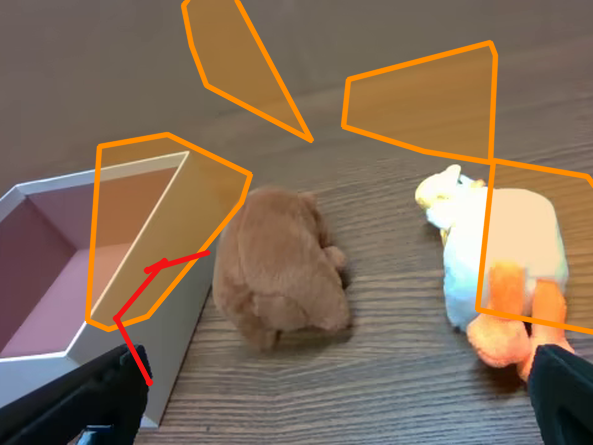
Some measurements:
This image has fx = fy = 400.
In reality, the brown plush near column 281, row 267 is 9.8 centimeters wide.
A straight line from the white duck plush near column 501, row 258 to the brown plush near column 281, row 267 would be 12.6 centimeters long.
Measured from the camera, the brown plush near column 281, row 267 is 24.7 centimeters away.
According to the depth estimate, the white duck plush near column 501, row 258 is 21.3 centimeters from the camera.
